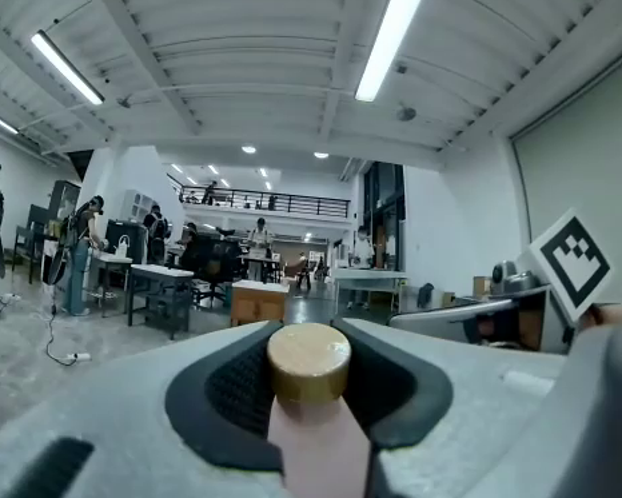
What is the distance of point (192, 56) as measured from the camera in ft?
4.12

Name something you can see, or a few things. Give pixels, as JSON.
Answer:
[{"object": "small container", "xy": [313, 439]}]

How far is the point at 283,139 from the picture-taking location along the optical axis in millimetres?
2472

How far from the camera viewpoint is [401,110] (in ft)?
5.13

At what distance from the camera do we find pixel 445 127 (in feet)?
6.84

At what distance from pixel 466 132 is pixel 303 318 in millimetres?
3368

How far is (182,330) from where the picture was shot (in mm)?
2290

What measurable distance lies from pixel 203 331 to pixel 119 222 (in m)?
2.12

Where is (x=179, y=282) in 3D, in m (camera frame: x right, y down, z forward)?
(-1.543, 0.432, 2.140)

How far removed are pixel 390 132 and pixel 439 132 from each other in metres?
0.70

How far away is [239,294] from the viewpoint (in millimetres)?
2066

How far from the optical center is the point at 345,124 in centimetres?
235.6

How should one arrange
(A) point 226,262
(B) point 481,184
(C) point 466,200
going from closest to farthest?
1. (B) point 481,184
2. (C) point 466,200
3. (A) point 226,262

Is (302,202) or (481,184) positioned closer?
(481,184)

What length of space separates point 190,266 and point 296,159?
289.6 centimetres

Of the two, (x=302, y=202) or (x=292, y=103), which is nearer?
(x=292, y=103)

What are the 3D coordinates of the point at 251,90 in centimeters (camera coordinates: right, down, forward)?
(-66.6, -175.8, 177.5)

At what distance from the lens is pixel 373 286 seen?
134.97 inches
